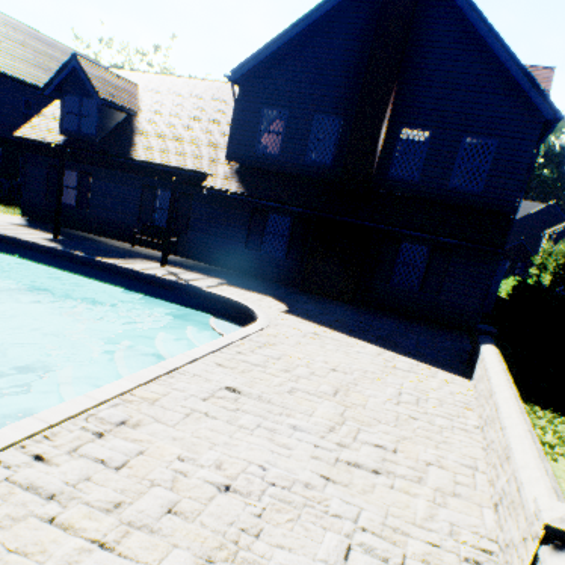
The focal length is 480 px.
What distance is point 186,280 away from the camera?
1548 cm

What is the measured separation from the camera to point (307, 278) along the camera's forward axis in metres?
18.0

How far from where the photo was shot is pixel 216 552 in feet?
12.1

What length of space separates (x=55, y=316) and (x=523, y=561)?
16.0 meters

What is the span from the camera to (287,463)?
5.40 m

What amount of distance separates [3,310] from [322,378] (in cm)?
1304

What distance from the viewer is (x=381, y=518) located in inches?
185

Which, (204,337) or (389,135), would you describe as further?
(389,135)

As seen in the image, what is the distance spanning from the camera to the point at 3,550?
3.19m

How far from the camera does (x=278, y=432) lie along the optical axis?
20.1ft

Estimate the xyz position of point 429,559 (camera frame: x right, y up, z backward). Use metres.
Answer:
(1.35, -2.56, -4.23)

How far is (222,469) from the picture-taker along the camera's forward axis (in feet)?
16.3

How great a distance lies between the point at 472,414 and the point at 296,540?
18.0 feet

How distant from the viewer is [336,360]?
10.1 m

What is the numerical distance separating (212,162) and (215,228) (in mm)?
2580

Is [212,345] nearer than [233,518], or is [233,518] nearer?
[233,518]

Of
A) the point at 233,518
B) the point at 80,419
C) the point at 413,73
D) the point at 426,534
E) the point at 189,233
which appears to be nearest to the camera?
the point at 233,518

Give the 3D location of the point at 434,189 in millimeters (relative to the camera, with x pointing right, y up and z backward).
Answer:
(4980, 2940, -17076)

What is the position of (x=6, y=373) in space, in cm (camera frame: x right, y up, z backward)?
(-697, -232, -1155)

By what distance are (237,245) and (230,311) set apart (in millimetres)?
5815

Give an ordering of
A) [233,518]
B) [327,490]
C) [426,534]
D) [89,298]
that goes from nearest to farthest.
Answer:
[233,518] → [426,534] → [327,490] → [89,298]

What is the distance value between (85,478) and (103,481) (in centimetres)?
17

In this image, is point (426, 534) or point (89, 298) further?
point (89, 298)
